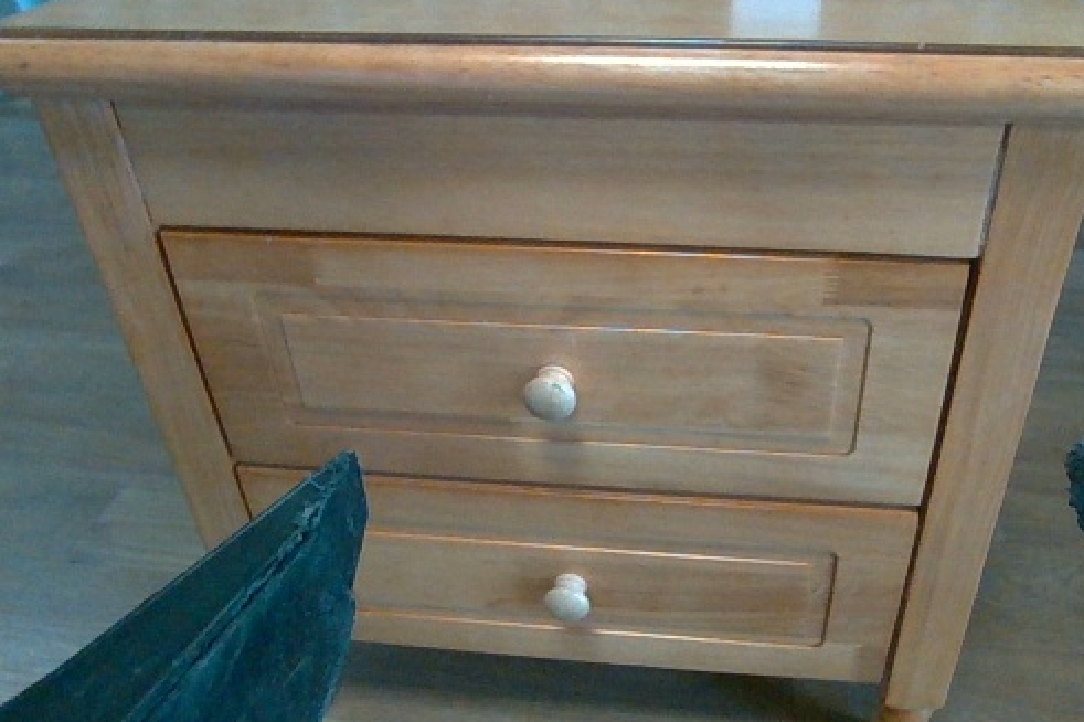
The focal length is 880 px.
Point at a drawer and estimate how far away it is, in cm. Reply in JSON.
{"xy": [727, 376], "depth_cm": 42.0}
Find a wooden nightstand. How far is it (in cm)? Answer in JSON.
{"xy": [659, 261], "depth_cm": 38.8}
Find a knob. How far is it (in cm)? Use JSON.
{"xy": [550, 398], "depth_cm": 41.9}
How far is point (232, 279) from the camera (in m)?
0.422
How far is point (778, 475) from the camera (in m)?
0.451
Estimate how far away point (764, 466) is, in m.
0.449
